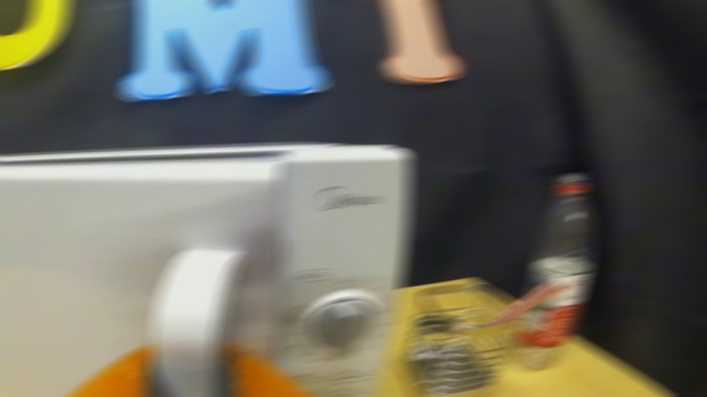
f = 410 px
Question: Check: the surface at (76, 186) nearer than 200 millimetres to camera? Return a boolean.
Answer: True

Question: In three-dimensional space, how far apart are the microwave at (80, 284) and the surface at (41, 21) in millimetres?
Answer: 696

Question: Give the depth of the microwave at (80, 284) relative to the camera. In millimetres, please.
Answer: 123

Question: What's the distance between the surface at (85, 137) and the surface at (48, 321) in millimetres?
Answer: 547

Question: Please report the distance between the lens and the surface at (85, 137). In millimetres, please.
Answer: 544

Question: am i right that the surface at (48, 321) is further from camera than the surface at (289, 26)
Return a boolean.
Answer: False

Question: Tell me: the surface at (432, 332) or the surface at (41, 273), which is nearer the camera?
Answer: surface at (41, 273)

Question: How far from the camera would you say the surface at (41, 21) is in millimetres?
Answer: 499

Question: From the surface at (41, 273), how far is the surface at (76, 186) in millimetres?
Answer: 46

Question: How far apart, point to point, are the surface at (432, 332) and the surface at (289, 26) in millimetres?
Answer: 576

